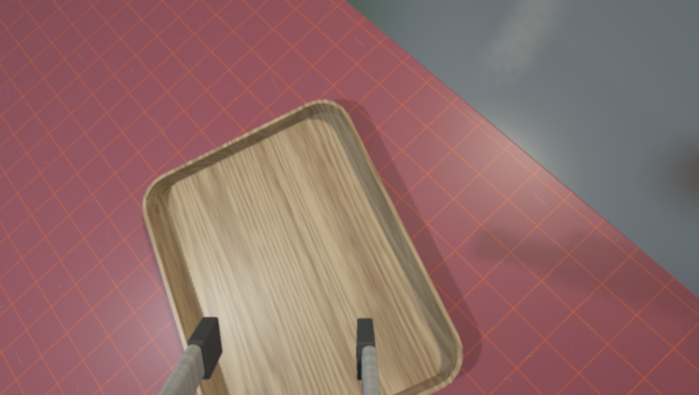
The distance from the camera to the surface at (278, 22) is 37 centimetres.
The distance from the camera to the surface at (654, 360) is 26 centimetres.
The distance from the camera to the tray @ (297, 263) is 31 centimetres.
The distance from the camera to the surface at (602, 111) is 108 centimetres.
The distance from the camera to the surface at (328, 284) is 31 centimetres.
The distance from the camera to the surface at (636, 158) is 104 centimetres.
